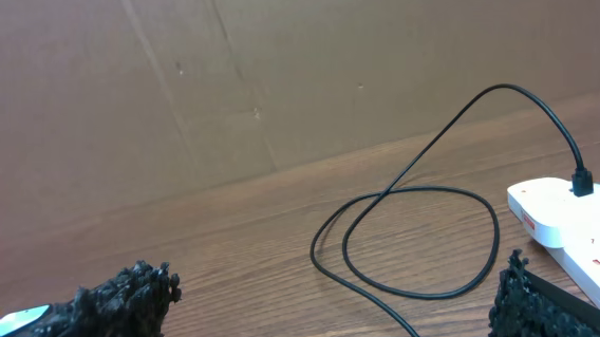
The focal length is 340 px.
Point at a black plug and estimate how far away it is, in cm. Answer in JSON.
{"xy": [583, 180], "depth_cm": 31.3}
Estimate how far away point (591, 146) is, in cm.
44.1
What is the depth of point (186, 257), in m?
0.48
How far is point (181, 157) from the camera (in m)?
0.65
